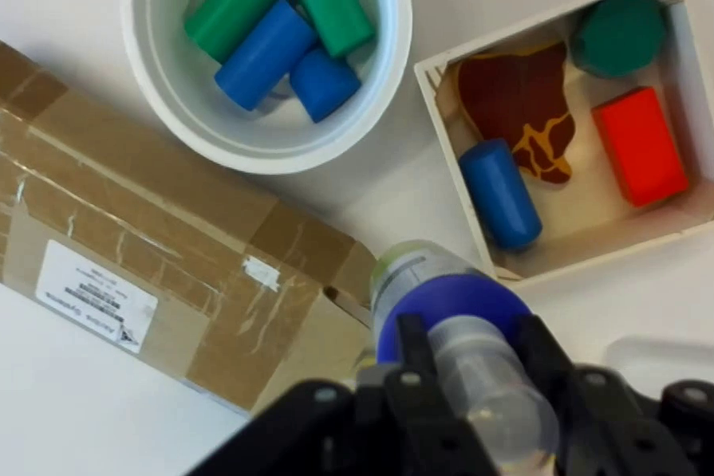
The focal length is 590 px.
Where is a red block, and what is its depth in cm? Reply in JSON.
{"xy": [641, 150], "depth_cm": 33.9}
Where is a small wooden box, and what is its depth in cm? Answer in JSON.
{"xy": [598, 228], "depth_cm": 36.4}
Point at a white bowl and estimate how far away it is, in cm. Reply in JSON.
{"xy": [269, 140], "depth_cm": 34.4}
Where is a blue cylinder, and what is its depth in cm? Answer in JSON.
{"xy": [279, 41], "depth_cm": 33.1}
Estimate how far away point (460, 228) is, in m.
0.385
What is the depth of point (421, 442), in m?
0.098
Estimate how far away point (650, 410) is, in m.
0.125
